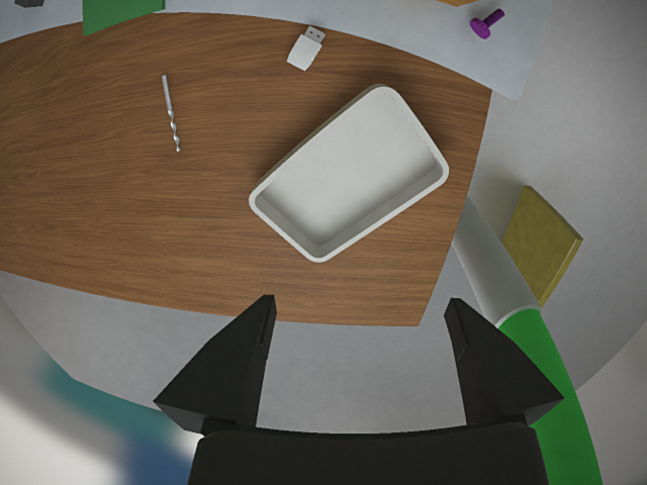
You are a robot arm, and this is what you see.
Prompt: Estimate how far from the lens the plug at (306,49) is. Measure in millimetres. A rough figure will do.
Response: approximately 186 millimetres

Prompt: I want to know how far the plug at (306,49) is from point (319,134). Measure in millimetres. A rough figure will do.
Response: approximately 70 millimetres

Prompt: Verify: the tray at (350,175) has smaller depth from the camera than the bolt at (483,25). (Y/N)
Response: N

